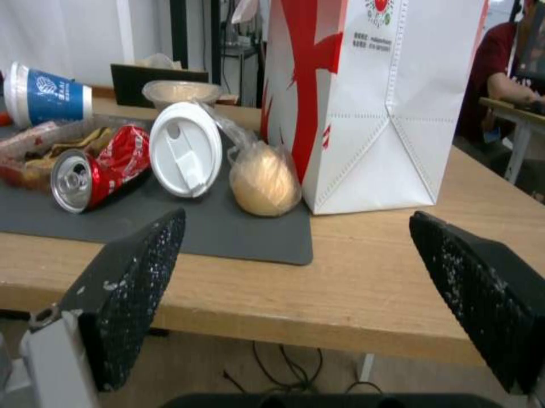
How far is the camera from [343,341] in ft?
0.72

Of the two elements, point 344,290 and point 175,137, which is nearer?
point 344,290

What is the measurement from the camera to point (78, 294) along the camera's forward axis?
72 mm

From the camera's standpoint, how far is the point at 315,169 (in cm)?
33.7

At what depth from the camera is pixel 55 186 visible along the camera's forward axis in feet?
1.01

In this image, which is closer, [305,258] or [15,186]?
[305,258]

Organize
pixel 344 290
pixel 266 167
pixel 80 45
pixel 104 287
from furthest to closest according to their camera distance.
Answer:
pixel 80 45
pixel 266 167
pixel 344 290
pixel 104 287

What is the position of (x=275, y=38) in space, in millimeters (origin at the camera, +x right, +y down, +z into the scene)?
(4, -201, 440)

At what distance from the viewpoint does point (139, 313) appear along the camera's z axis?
0.275ft

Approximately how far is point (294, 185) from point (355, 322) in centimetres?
16.3

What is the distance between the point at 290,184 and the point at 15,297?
275 millimetres

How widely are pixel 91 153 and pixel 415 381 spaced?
1.11m

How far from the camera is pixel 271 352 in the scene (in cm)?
113.5

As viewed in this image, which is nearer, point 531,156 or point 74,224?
point 74,224

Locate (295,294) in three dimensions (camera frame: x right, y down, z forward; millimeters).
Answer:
(20, 59, 240)

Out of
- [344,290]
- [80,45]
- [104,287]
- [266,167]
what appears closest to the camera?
[104,287]

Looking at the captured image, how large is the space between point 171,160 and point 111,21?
0.59 m

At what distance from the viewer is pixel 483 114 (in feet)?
4.96

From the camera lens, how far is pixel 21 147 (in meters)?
0.37

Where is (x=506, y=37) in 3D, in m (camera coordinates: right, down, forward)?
(1.206, -0.650, 1.400)

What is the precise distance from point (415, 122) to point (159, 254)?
360 mm

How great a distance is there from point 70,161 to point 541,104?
159.6cm

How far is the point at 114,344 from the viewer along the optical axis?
0.237 ft
